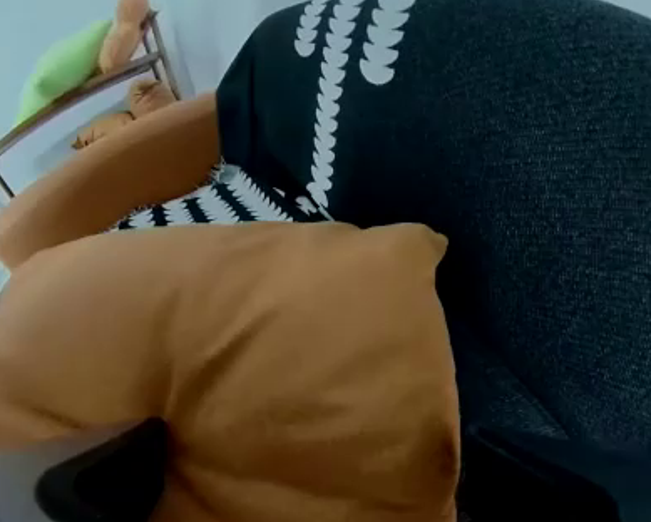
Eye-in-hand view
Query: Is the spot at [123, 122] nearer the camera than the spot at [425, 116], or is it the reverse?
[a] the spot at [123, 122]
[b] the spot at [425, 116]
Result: b
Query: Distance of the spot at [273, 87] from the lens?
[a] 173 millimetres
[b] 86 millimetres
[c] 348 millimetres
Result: c
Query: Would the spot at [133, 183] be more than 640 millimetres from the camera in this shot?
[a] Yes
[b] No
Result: b
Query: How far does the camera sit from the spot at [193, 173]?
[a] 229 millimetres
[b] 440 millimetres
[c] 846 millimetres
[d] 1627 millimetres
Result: b
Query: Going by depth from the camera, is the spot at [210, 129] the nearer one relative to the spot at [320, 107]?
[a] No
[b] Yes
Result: a
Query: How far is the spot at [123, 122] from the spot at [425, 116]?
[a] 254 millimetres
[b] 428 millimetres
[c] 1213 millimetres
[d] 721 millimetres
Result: d
